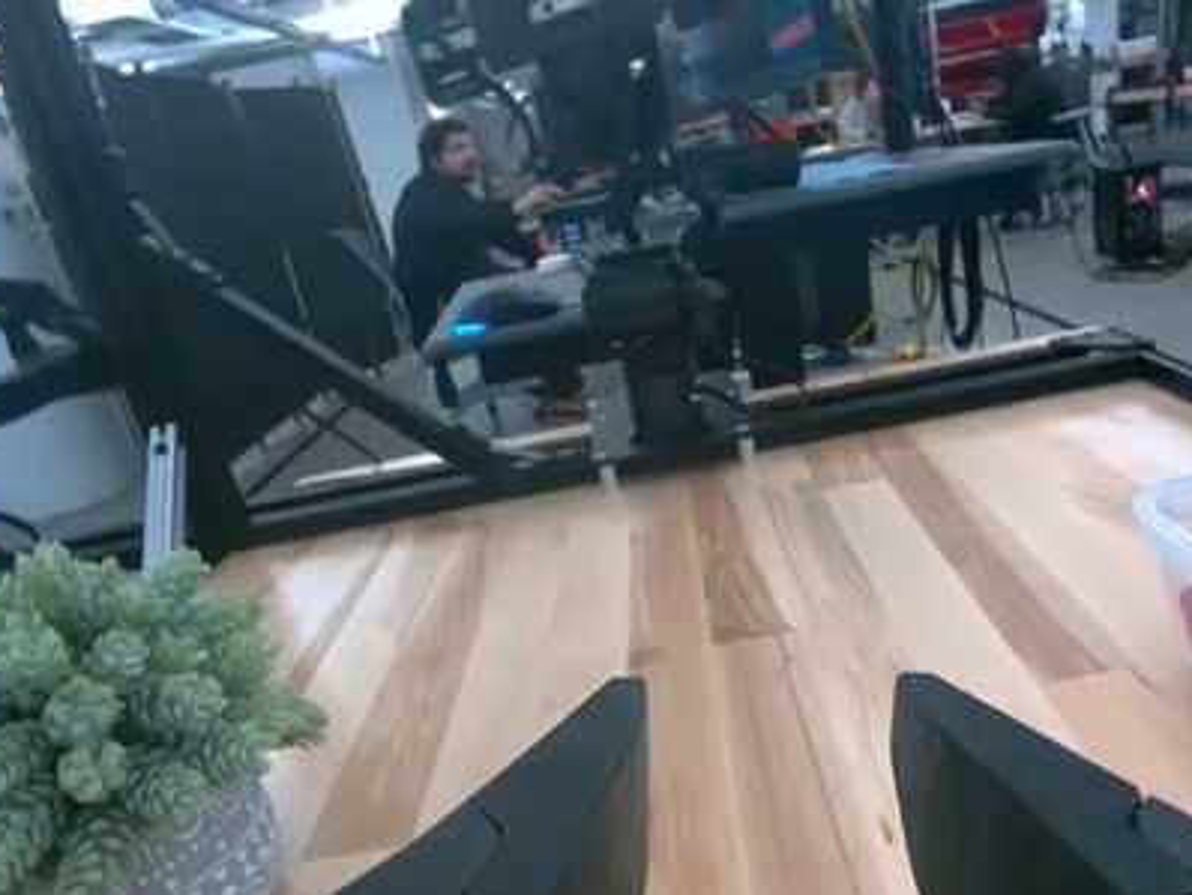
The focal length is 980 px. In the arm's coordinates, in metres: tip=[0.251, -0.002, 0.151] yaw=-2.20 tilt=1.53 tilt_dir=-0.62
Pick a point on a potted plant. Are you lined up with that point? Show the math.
Potted plant: pixel (73, 716)
Going straight down, the gripper lands: below the picture
Offset right in the picture ≈ -0.201 m
Offset up in the picture ≈ 0.149 m
Picture right, in the arm's axes = (cos(yaw), sin(yaw)) = (cos(-2.20), sin(-2.20)) = (-0.589, -0.808)
Picture up, in the arm's axes = (-sin(yaw), cos(yaw)) = (0.808, -0.589)
Move = offset right · picture right + offset up · picture up = -0.201 · (-0.589, -0.808) + 0.149 · (0.808, -0.589) = (0.239, 0.075) m
Target = tip + move = (0.251, -0.002) + (0.239, 0.075) = (0.490, 0.073) m
Length of the move = √(0.239² + 0.075²) = 0.250 m
Lined up (within 0.02 m)? 0.250 ≥ 0.02, so no
